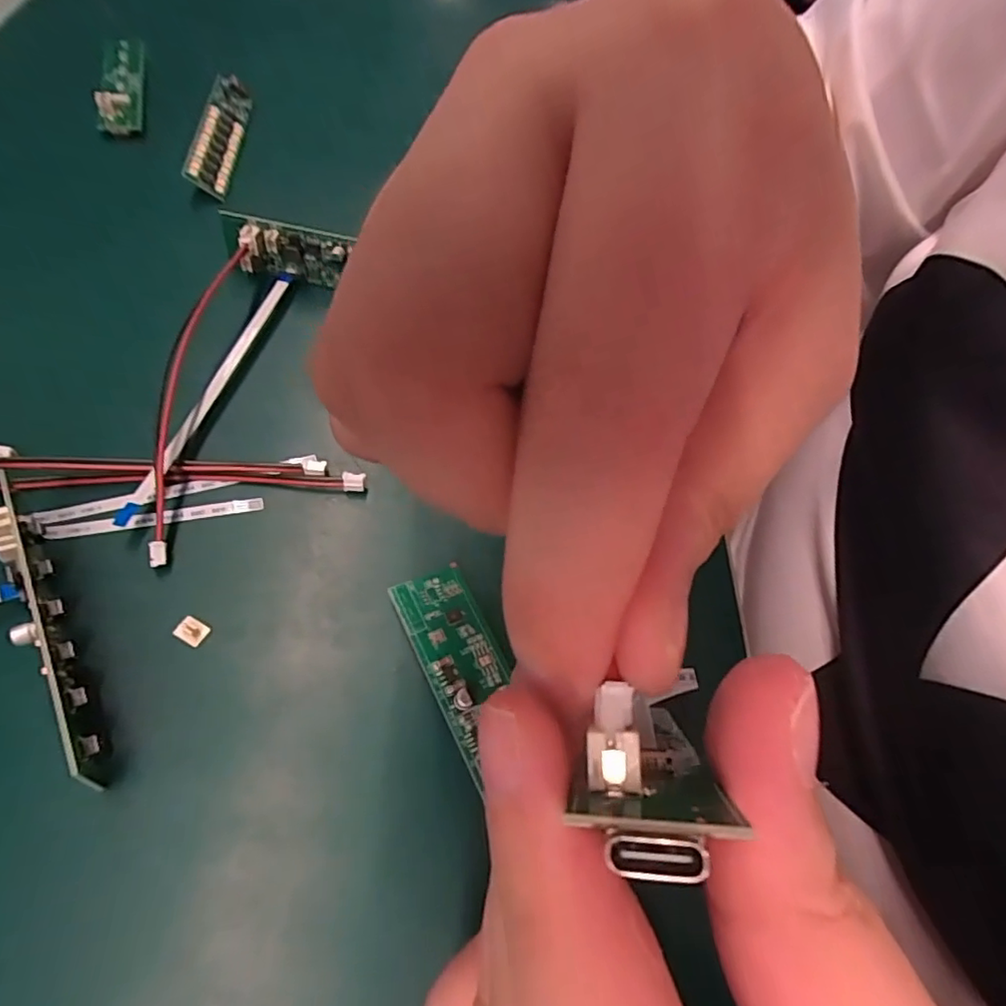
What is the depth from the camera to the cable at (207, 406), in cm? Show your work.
Opposite edges: (289, 281), (132, 509)
Actual size across the view ≈ 9.4 cm
Size in pixels = sqrt((289 - 132)^2 + (509 - 281)^2) = 277 px
Focal length ≈ 570 px
Depth = focal length * actual size / size in pixels = 570 * 9.4 / 277 = 19.3 cm
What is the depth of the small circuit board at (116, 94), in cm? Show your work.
Opposite edges: (119, 39), (119, 137)
Actual size across the view ≈ 4.7 cm
Size in pixels = 137 - 39 = 98 px
Depth = focal length * actual size / size in pixels = 570 * 4.7 / 98 = 27.3 cm
